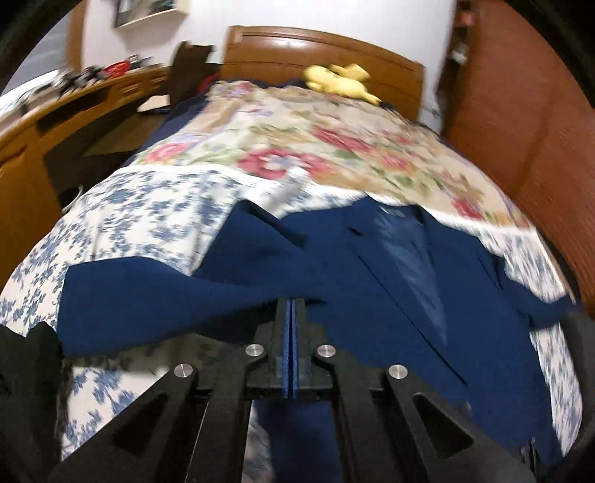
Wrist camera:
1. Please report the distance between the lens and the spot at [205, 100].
0.839 m
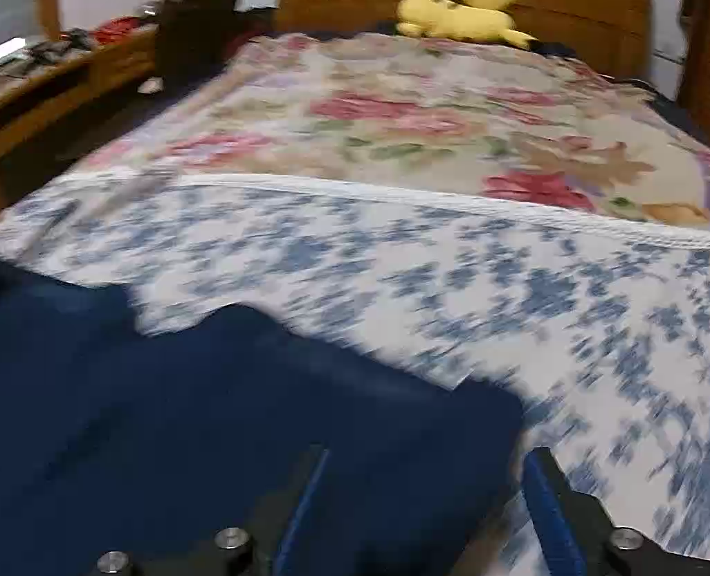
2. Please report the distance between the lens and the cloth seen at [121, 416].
0.185 m
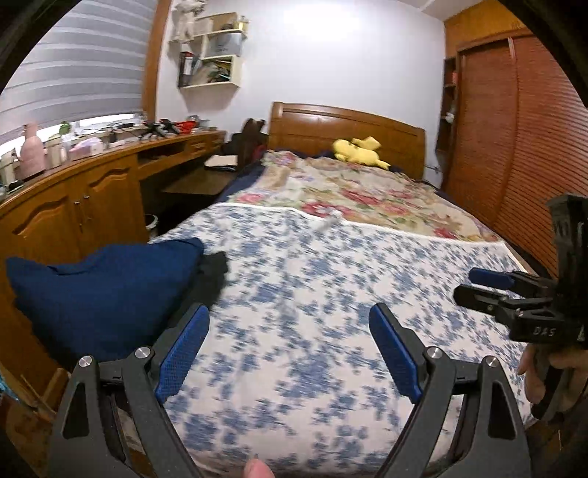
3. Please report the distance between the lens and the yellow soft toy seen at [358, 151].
1.566 m
